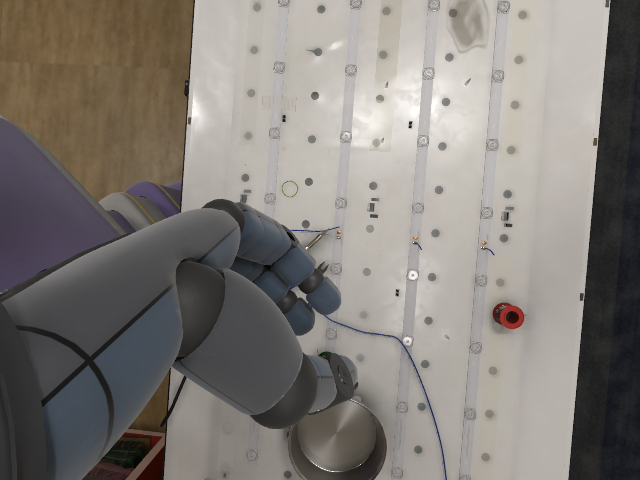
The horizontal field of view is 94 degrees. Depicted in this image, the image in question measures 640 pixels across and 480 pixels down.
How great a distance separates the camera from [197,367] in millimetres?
68

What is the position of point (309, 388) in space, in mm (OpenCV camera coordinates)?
(-3, 43, 86)

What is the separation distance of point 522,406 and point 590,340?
0.176 m

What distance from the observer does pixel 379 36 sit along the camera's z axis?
1.569 ft

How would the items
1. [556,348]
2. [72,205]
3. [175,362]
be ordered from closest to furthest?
[175,362] → [72,205] → [556,348]

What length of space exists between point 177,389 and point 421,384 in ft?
1.296

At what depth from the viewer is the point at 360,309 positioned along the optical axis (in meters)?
0.484

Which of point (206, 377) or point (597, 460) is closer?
point (206, 377)

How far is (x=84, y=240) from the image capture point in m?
0.390

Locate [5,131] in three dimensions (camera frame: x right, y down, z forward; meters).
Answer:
(-0.442, -0.153, 0.415)

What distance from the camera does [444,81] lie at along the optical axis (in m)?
0.473

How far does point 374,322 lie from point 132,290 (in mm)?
465

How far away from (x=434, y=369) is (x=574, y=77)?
1.631 ft

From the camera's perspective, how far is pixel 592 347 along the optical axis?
51.0 centimetres

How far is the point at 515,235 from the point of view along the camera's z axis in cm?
46.9

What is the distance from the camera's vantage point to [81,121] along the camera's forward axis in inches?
53.04

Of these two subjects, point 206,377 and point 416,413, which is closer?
point 206,377

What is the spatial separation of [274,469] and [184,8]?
1715mm

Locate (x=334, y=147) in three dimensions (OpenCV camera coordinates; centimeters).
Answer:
(2.4, -15.2, 48.5)

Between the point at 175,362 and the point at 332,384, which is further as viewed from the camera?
the point at 332,384

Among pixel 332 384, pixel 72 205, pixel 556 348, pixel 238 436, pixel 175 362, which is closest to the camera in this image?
pixel 175 362

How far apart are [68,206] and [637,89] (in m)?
0.917

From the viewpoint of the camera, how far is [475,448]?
1.565 ft
